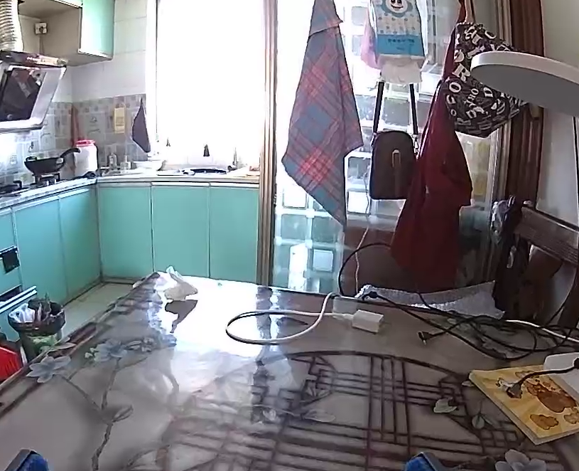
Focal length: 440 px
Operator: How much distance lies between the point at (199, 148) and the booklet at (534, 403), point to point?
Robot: 2.98 m
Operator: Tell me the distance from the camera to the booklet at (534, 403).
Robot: 0.47 m
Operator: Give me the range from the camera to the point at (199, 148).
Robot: 3.16 m
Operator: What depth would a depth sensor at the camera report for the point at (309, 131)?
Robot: 1.19 m
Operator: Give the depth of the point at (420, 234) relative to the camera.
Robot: 1.15 m
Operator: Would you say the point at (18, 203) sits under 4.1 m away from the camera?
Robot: yes
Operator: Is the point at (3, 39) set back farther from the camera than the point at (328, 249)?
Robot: yes
